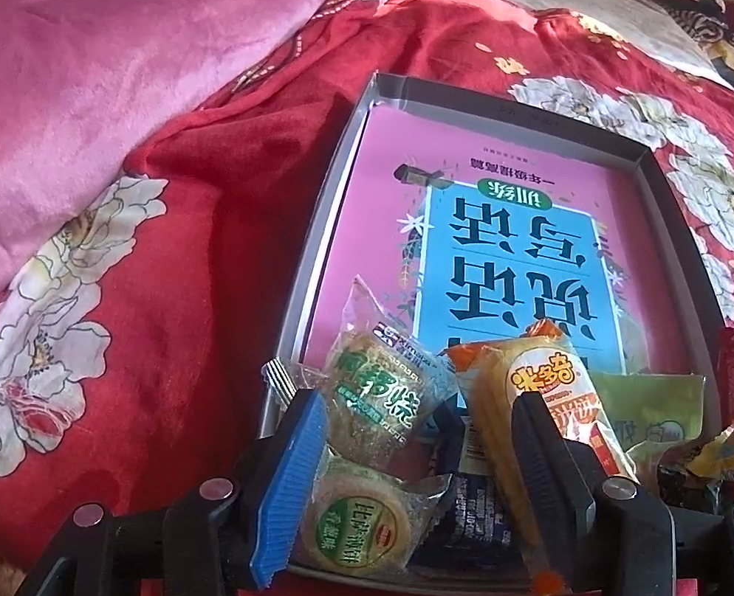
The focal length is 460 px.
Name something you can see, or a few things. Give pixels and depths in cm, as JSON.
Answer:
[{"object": "rolled pink blanket", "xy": [62, 72], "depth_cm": 18.5}, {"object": "shallow grey box", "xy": [322, 222], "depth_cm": 21.9}]

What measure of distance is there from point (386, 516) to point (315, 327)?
99mm

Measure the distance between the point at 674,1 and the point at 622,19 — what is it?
0.73 metres

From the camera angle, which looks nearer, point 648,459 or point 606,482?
point 606,482

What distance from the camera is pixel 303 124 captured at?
0.27m

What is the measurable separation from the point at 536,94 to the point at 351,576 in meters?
0.41

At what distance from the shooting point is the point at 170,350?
0.20m

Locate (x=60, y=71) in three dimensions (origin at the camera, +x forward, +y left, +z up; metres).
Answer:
(0.184, 0.172, 0.118)

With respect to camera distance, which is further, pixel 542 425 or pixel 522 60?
pixel 522 60

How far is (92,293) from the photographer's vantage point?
21.2 cm

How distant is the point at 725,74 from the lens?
1116 mm

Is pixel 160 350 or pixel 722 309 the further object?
pixel 722 309

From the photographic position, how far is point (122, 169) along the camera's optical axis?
247 millimetres

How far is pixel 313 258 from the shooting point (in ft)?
0.68

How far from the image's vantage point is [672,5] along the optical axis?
1083 mm

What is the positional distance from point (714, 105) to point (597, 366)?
58.5cm

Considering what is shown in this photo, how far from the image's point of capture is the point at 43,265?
224 millimetres

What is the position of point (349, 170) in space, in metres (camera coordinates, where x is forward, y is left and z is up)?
(0.270, 0.012, 0.078)
